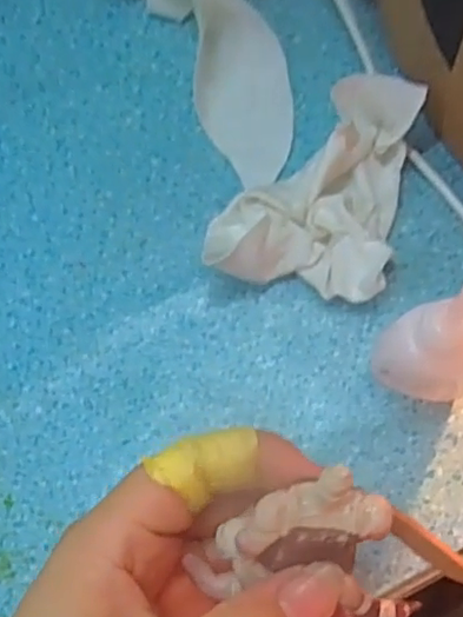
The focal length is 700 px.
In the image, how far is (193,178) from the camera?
11.51 inches

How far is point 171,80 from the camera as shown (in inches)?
12.05

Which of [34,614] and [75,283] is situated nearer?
[34,614]

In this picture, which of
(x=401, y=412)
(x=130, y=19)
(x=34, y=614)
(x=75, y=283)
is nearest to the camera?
(x=34, y=614)

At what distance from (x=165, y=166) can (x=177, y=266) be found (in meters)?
0.042

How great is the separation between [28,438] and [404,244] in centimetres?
16.3

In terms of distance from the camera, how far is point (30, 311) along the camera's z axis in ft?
0.924

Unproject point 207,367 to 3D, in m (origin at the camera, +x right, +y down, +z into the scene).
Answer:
(-0.009, 0.024, 0.268)

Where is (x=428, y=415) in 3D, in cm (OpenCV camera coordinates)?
(7.3, 4.0, 25.5)

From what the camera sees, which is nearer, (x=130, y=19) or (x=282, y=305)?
(x=282, y=305)

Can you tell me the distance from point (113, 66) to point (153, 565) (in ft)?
0.710

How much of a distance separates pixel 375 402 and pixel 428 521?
4.8 centimetres

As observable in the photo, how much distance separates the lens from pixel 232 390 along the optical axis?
265mm

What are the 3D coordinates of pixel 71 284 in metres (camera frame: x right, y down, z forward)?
(-0.064, -0.008, 0.283)

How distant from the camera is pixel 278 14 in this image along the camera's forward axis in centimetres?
31.1

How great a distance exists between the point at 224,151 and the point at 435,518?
163 mm

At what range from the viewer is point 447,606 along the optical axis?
0.402 meters

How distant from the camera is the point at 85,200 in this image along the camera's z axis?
0.294 metres

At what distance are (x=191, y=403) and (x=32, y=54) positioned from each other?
0.164 meters

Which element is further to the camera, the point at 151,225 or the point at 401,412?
the point at 151,225

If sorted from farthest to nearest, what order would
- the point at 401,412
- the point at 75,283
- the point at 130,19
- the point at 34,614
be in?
the point at 130,19 > the point at 75,283 > the point at 401,412 > the point at 34,614

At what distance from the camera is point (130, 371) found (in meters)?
0.270

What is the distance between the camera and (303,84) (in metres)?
0.300
